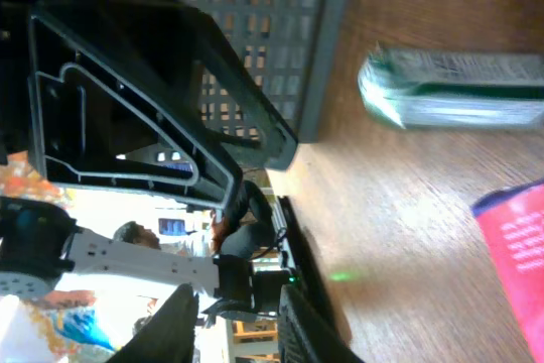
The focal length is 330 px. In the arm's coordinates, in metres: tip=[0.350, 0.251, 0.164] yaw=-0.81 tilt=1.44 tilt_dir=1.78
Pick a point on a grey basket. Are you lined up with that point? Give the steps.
Grey basket: pixel (281, 31)
Going straight down, the gripper lands: right of the picture
Gap right in the picture ≈ -0.267 m
Gap up in the picture ≈ 0.254 m
Picture right, in the arm's axes = (cos(yaw), sin(yaw)) = (cos(-0.81), sin(-0.81)) = (0.689, -0.724)
Picture up, in the arm's axes = (-sin(yaw), cos(yaw)) = (0.724, 0.689)
Move = gap right * picture right + gap up * picture up = -0.267 * (0.689, -0.724) + 0.254 * (0.724, 0.689) = (0.000, 0.368) m
Target = tip + move = (0.350, 0.251) + (0.000, 0.368) = (0.350, 0.619) m
Length of the move = sqrt(0.000^2 + 0.368^2) = 0.368 m
Lined up (within 0.02 m)? 0.368 >= 0.02, so no
